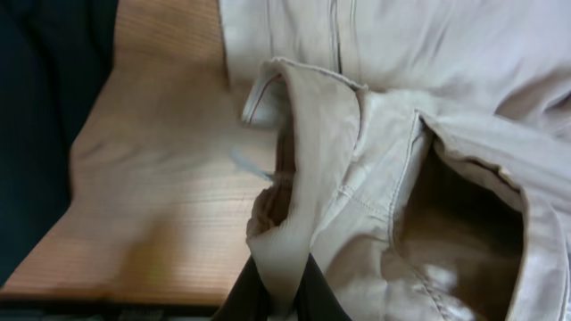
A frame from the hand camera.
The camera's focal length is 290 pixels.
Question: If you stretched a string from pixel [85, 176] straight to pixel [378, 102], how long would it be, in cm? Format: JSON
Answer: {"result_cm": 28.8}

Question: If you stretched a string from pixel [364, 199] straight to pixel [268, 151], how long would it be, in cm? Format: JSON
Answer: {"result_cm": 10.6}

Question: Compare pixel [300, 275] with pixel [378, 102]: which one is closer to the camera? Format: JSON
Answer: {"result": "pixel [300, 275]"}

